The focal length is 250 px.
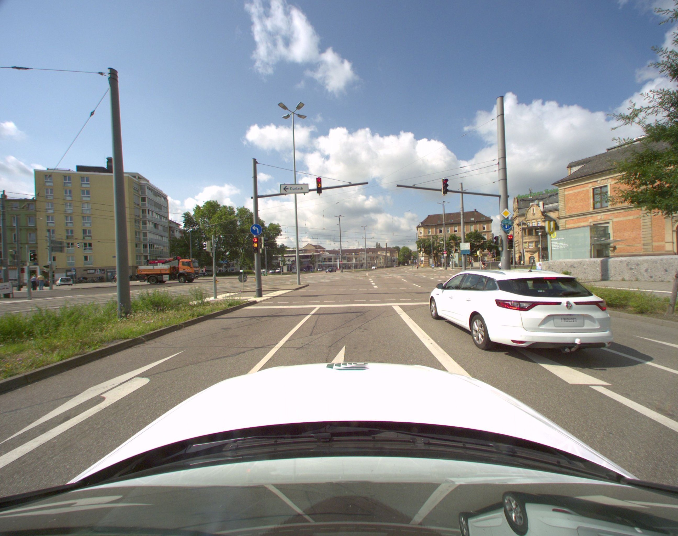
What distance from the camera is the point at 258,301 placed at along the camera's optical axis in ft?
38.6

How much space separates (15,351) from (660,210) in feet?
46.8

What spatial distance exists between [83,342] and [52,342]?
17.2 inches

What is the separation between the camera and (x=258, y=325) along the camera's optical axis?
266 inches

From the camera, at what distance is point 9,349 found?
4.74 m

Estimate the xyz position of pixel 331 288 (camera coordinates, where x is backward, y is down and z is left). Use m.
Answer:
(-18.74, 1.60, 0.91)

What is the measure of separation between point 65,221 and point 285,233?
174ft

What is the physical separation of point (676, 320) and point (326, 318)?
878 cm

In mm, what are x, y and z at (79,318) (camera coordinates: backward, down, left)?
(-6193, 1257, 6462)

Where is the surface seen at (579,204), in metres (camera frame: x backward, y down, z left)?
(-30.31, -7.36, -28.22)

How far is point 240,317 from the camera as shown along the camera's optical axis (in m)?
7.87

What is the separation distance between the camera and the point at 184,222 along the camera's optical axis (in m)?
65.5

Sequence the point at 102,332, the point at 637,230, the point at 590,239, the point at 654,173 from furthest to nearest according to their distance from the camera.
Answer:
the point at 637,230 > the point at 590,239 > the point at 654,173 > the point at 102,332

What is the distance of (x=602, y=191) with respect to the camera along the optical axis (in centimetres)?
773

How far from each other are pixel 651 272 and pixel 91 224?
8026cm

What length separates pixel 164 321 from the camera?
6.66 meters

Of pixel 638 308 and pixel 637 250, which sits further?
pixel 637 250

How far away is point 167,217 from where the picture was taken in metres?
74.2

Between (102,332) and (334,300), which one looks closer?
(102,332)

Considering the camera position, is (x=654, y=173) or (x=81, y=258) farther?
(x=81, y=258)

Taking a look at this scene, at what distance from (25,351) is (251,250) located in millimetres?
73694

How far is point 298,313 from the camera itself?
341 inches

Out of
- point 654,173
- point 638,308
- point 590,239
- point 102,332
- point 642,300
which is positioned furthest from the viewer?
point 590,239
